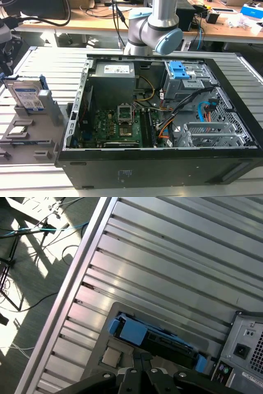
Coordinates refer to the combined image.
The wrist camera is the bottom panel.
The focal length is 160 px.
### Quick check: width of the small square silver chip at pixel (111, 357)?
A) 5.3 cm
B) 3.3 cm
B

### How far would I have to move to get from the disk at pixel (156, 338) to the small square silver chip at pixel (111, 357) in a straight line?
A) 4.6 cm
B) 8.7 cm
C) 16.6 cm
C

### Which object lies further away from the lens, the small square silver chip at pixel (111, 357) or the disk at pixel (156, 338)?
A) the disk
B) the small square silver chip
B

